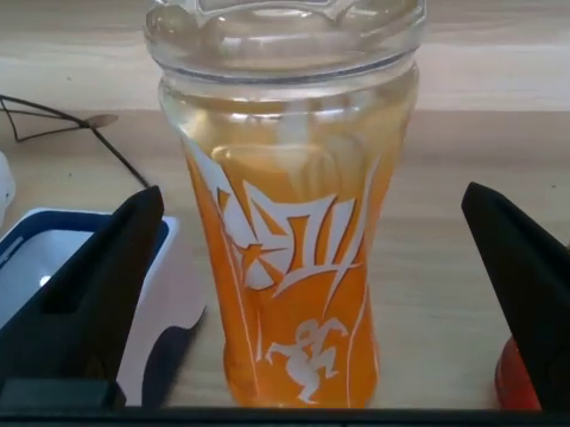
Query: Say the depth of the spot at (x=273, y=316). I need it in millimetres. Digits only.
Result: 121
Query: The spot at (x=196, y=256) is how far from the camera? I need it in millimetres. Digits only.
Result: 289
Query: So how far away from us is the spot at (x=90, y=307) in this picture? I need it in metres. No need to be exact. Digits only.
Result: 0.08
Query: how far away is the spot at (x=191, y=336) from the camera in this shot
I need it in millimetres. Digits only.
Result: 222
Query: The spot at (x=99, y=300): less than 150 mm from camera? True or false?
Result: true
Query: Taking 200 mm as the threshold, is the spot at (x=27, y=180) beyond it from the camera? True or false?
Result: true
